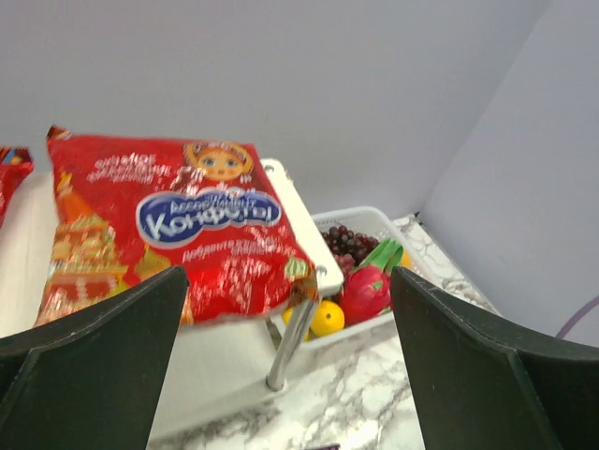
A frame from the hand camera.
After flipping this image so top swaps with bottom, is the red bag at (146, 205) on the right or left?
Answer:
left
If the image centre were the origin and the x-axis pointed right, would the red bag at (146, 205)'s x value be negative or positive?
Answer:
negative
